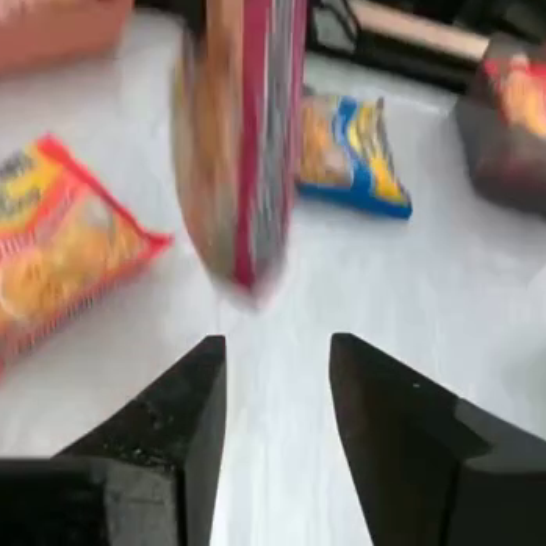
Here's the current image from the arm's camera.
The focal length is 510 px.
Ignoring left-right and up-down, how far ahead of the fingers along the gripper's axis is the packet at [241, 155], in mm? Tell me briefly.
Around 77 mm to go.
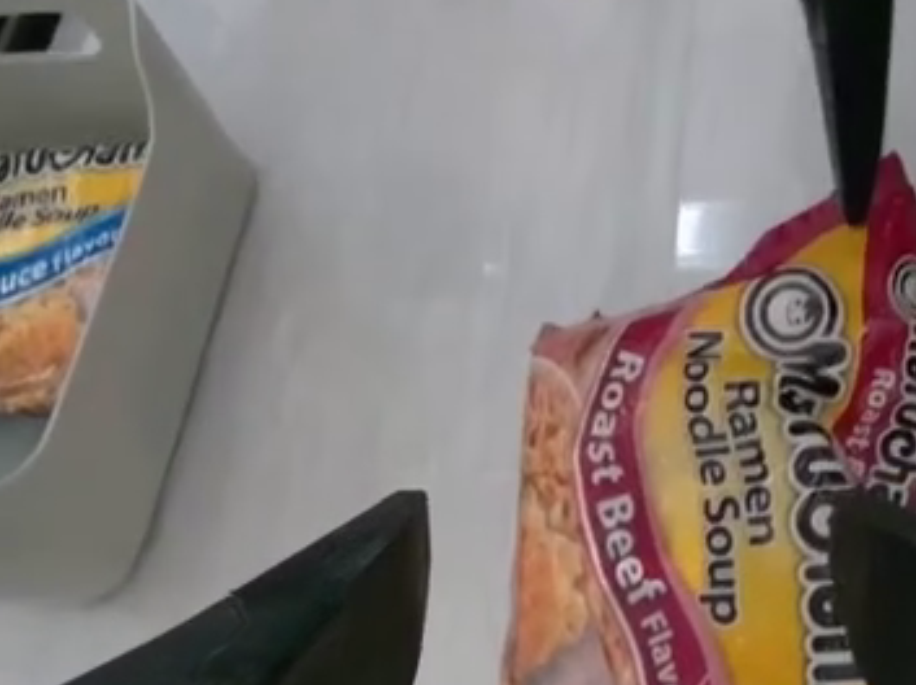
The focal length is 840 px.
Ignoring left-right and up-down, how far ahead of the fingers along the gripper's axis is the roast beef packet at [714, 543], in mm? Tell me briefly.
Around 65 mm to go.
